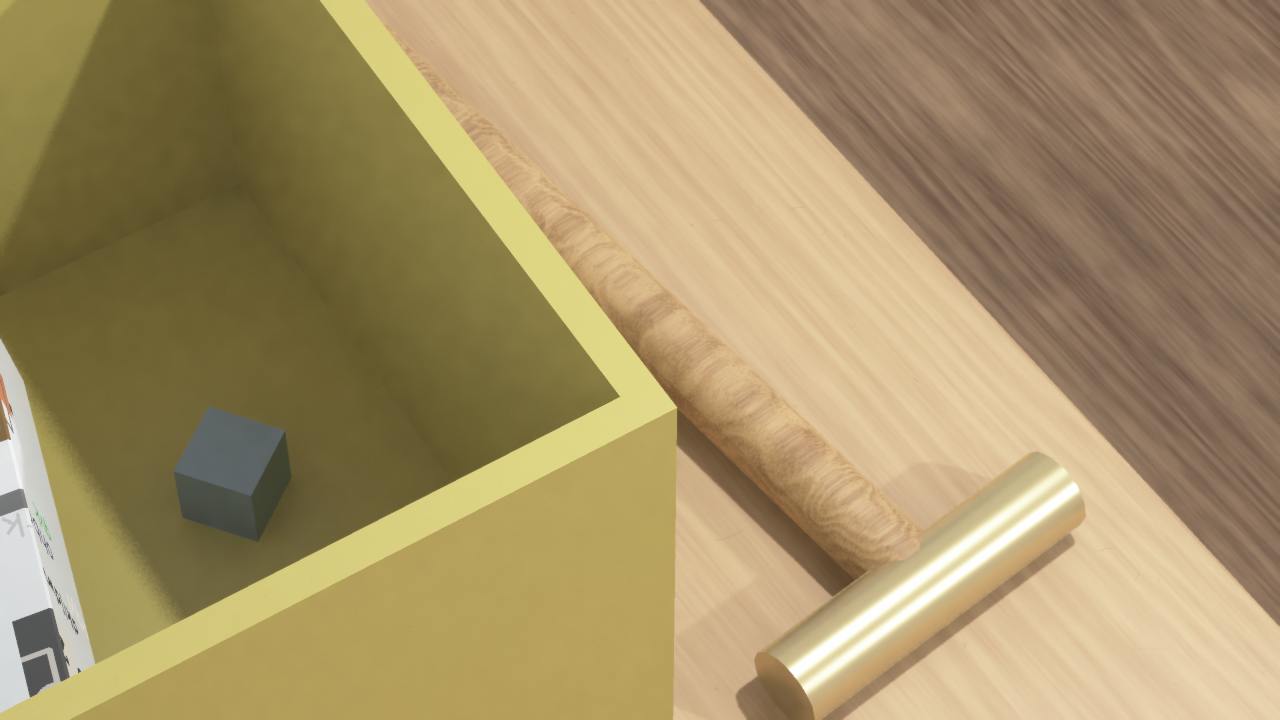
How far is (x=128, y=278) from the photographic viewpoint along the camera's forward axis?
3.863 ft

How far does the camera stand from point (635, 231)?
1.192m

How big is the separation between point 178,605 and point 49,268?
0.135 meters

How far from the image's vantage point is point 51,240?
1167mm

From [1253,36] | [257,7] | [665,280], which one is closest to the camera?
[257,7]

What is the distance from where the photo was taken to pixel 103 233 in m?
1.179

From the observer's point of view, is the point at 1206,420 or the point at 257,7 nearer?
the point at 257,7

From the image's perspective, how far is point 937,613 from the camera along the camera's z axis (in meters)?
1.085

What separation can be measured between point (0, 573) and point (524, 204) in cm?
24.8

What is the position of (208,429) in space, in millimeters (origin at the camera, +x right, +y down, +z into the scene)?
(-131, 21, 1112)

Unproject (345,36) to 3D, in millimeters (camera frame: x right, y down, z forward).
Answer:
(-82, -90, 1019)

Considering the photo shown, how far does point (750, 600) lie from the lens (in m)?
1.110

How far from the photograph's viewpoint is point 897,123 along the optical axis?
7.218 ft

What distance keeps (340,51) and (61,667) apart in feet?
0.629

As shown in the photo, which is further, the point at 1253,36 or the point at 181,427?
the point at 1253,36

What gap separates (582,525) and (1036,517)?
192 millimetres

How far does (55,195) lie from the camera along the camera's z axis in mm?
1152

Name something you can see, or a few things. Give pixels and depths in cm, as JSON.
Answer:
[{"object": "cube", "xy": [233, 474], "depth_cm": 110.2}]
